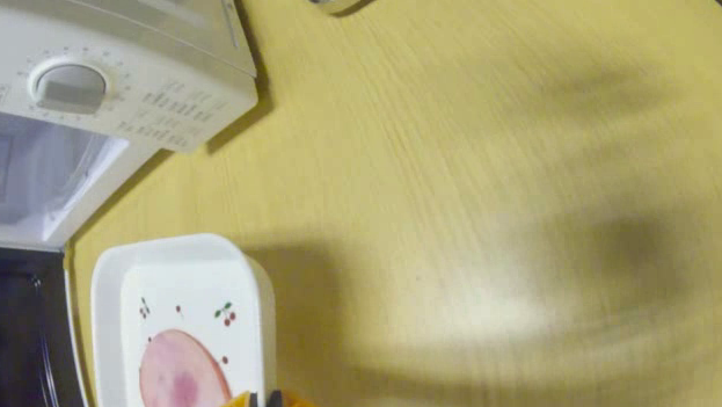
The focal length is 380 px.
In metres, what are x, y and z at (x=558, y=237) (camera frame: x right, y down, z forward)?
(0.086, 0.012, 0.143)

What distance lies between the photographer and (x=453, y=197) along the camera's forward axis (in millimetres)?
168

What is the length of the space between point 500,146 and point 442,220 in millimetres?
48

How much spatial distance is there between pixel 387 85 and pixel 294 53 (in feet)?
0.26

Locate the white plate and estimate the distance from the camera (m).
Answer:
(183, 288), 0.185 m

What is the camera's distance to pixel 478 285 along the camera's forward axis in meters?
0.15

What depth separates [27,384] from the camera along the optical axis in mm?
274

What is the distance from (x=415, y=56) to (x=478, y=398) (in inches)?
7.53

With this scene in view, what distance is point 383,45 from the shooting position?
20.1 cm

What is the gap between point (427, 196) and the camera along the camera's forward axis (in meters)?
0.17

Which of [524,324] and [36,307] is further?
[36,307]

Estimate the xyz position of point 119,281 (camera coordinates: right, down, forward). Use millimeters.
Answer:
(-163, 59, 211)

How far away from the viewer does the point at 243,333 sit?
0.16 metres

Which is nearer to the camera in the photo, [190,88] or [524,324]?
[524,324]

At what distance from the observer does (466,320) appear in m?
0.15

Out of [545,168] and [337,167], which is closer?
[545,168]

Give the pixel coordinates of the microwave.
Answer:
[52, 73]

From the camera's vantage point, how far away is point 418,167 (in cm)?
17.9

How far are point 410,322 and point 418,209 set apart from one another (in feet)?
0.19
